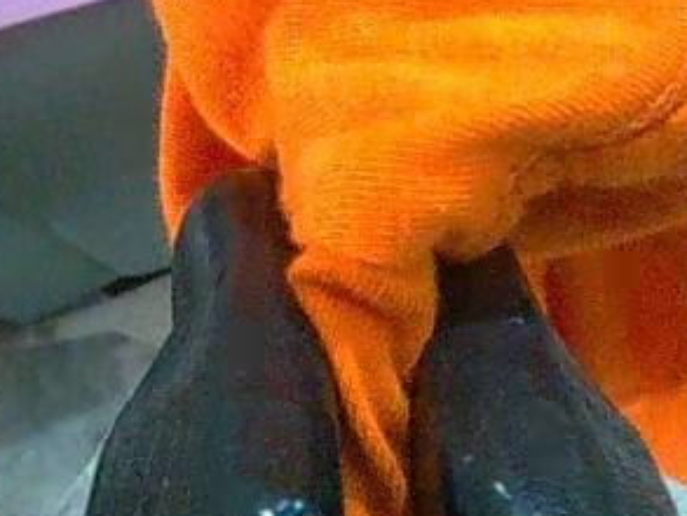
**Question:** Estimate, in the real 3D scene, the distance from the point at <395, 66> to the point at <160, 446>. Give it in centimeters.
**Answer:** 3.2

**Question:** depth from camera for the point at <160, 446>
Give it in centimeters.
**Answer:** 6.1

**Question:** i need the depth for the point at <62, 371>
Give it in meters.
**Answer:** 1.102

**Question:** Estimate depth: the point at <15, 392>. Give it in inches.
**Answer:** 43.8

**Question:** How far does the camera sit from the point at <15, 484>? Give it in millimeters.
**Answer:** 1047

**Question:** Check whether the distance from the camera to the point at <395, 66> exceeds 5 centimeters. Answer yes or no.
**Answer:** Yes

